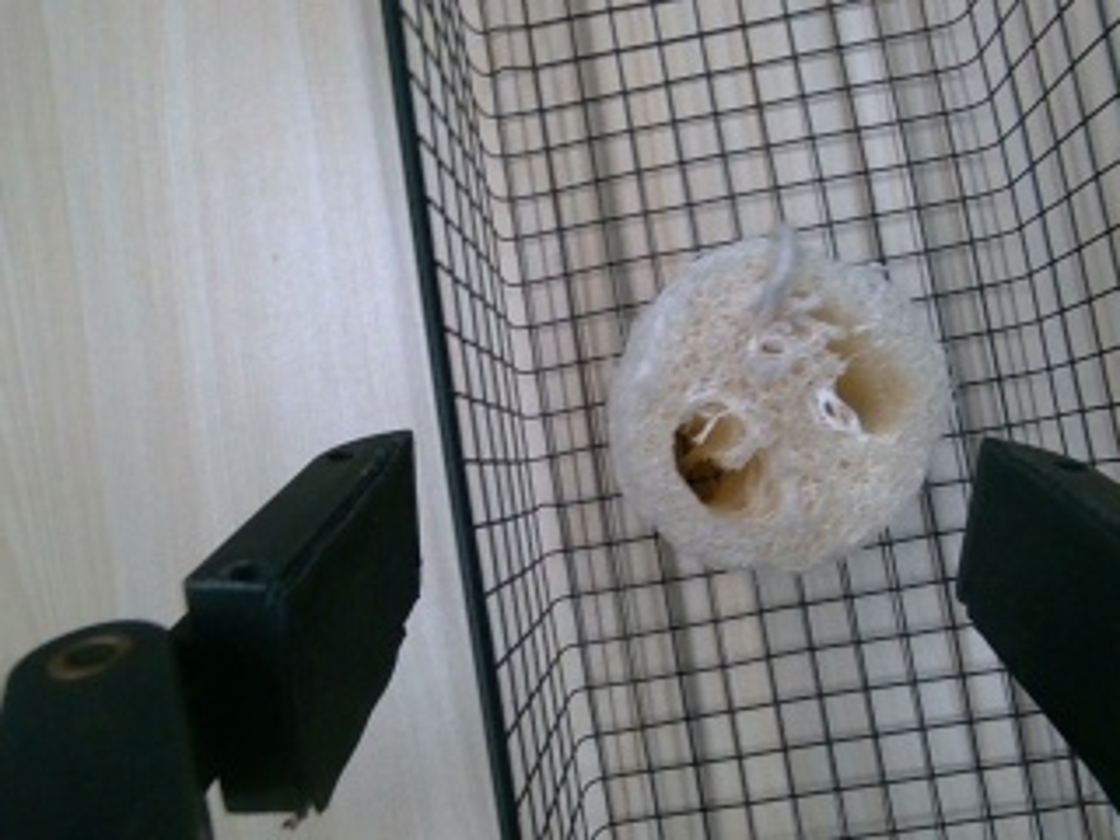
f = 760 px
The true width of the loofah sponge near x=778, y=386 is 60 mm.
